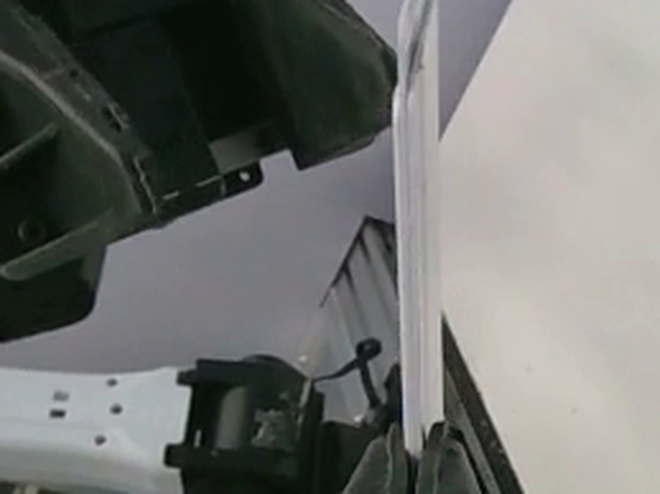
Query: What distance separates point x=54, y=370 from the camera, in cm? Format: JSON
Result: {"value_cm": 88.0}
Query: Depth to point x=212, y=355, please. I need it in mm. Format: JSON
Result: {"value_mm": 895}
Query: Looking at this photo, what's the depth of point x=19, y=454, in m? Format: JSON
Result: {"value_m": 0.528}
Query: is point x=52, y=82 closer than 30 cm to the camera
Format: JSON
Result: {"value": true}
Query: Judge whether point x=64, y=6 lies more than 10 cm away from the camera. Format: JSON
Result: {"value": true}
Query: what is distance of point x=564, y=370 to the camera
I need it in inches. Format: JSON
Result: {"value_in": 19.6}
